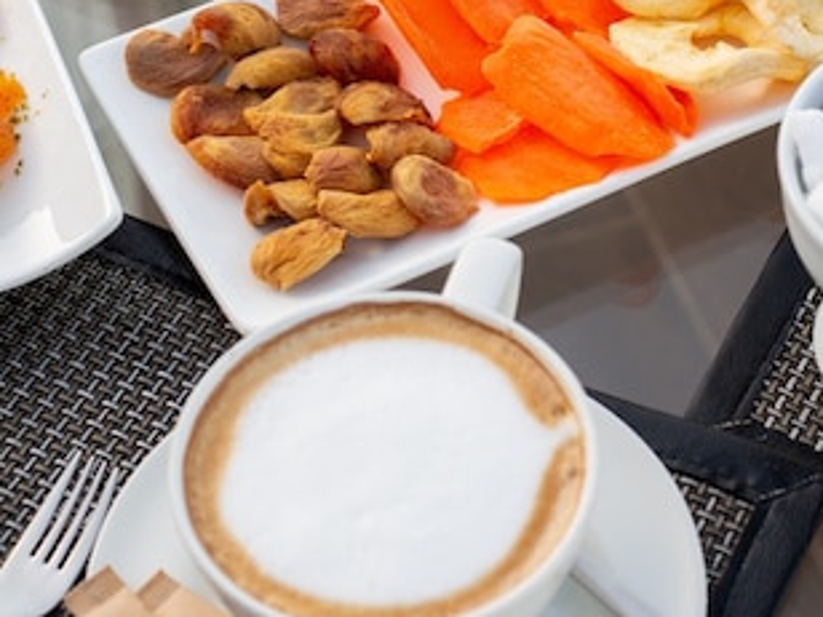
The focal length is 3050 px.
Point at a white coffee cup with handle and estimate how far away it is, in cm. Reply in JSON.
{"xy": [391, 479], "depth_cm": 77.6}
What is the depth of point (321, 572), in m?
0.77
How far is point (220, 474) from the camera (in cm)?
78.2
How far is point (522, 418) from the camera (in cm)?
78.9
